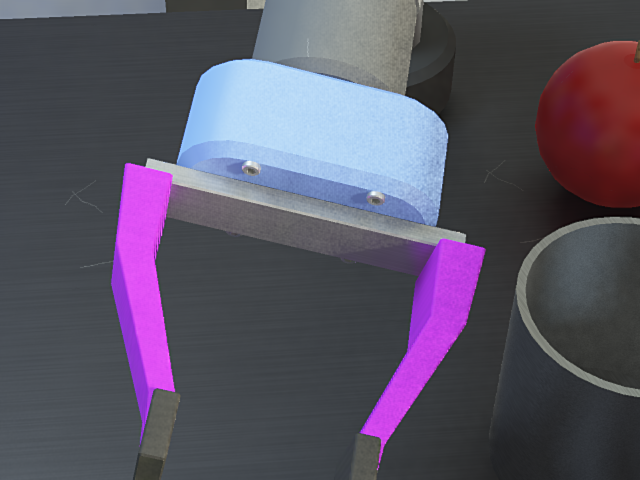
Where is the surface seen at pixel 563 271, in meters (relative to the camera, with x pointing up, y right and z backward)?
(-0.011, 0.087, -0.435)

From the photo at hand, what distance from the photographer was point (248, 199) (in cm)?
32.6

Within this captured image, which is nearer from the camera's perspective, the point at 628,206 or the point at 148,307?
the point at 148,307

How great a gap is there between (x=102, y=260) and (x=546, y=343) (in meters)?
0.216

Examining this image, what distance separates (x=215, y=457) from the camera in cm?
45.2

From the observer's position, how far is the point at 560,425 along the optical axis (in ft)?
1.297

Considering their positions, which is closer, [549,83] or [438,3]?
[549,83]

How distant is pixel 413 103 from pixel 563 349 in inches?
6.67

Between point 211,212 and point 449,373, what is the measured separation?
17.9 centimetres

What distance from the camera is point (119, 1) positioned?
2091 mm

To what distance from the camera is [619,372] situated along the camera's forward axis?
47.8cm

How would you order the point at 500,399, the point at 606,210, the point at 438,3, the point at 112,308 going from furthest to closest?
the point at 438,3, the point at 606,210, the point at 112,308, the point at 500,399

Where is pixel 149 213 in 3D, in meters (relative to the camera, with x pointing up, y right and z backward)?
(0.007, -0.044, -0.314)

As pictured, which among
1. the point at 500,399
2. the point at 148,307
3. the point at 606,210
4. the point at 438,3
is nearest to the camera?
the point at 148,307

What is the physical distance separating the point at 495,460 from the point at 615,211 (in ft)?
0.509

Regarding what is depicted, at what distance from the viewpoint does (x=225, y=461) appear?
451mm

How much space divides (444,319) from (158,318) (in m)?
0.074

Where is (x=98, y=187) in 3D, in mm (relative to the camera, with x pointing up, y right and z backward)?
(24, -101, -556)

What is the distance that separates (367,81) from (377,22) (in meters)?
0.020

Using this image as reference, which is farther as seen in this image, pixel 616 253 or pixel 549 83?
pixel 549 83

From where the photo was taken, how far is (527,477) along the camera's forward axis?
0.425 metres

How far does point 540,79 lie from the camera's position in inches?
24.32

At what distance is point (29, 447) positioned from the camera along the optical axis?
454mm
